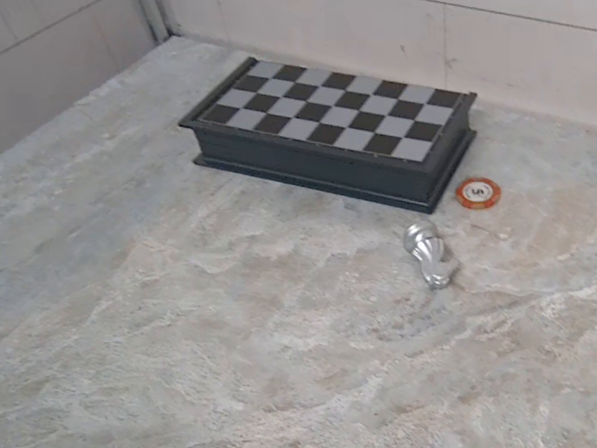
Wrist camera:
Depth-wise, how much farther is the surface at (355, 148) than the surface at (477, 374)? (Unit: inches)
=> 6.3 inches
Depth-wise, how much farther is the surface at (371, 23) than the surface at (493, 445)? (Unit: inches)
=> 14.7 inches
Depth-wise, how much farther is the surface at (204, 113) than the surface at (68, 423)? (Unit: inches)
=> 7.6 inches
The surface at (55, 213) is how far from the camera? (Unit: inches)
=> 24.5 inches
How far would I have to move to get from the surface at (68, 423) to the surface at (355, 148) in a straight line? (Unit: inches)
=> 11.7 inches
